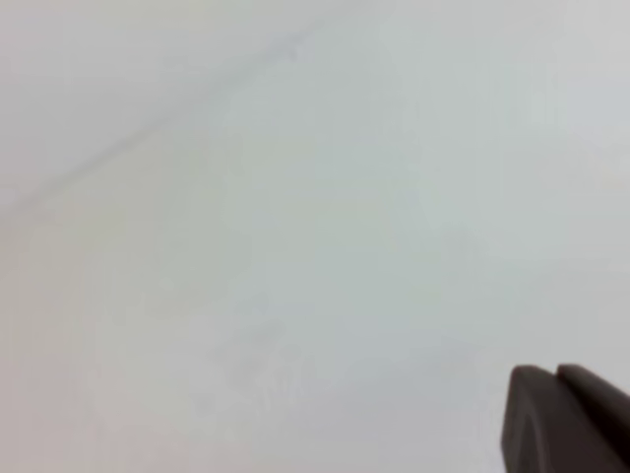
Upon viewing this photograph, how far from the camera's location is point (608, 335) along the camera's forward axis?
29.9 centimetres

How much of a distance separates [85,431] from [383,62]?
1.260ft

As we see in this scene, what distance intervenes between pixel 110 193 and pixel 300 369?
28.6 centimetres

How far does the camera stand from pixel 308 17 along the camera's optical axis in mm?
558

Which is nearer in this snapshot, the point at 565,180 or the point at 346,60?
the point at 565,180

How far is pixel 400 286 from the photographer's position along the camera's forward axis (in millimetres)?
357

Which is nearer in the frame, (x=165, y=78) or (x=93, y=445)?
(x=93, y=445)

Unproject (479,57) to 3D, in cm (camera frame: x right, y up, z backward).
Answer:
(14.3, 16.0, -49.1)

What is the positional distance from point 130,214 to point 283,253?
16.5 centimetres

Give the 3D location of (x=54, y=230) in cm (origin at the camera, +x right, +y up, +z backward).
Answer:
(-21.8, 2.1, -52.6)

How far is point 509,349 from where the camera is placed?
1.017 feet

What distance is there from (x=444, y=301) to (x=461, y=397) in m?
0.061

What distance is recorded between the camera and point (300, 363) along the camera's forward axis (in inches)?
13.49

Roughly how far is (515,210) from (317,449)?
18.9 cm

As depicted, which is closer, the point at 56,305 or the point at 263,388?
the point at 263,388

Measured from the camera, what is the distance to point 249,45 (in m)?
0.547

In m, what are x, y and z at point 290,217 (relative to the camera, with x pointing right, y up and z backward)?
(-0.010, 0.027, -0.434)

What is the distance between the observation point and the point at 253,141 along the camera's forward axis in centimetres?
52.0

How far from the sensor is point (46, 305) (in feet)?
1.497

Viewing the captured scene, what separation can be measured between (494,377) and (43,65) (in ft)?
1.366

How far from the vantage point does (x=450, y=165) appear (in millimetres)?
416
